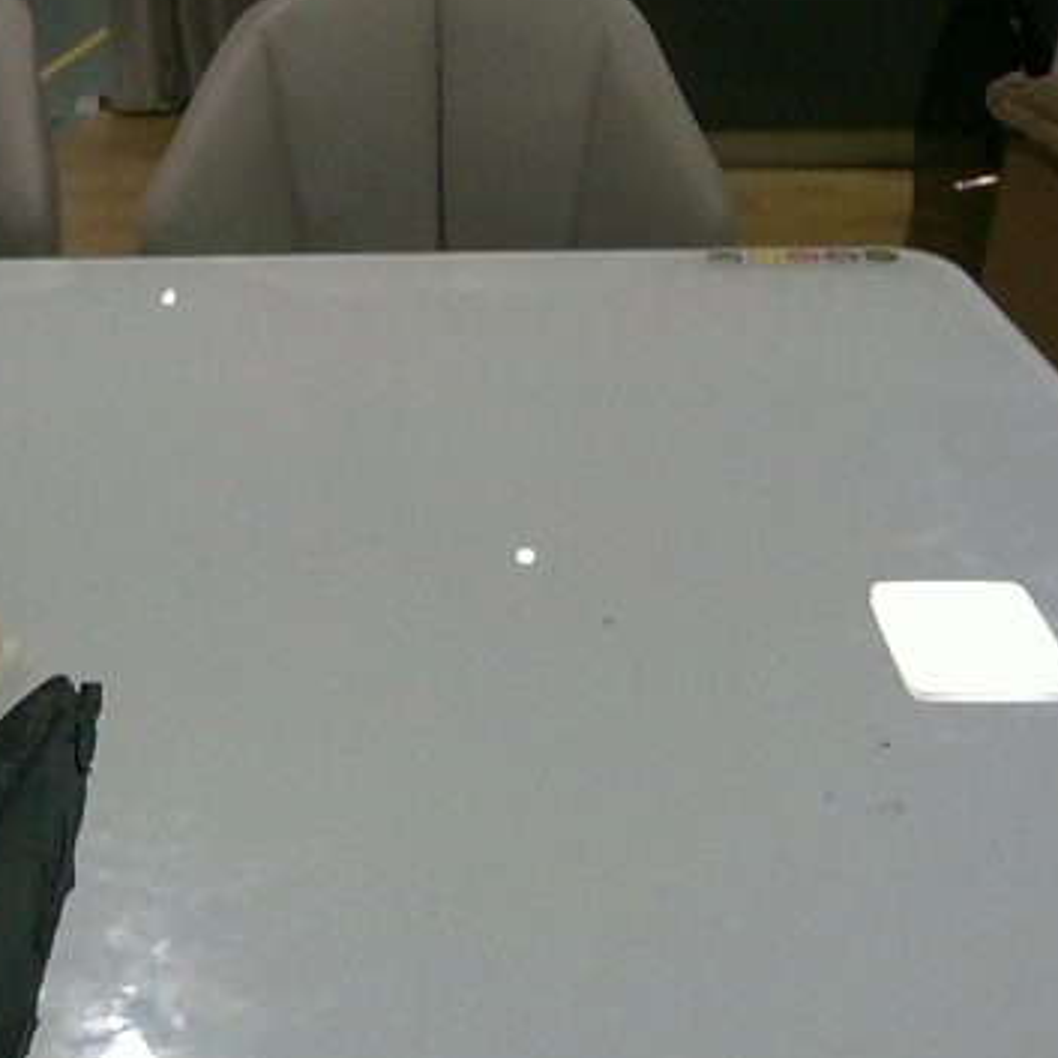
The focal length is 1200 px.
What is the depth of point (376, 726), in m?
0.47
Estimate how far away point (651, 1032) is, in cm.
35.7
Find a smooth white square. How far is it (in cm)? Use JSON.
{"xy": [963, 639], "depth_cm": 50.8}
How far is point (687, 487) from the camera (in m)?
0.62
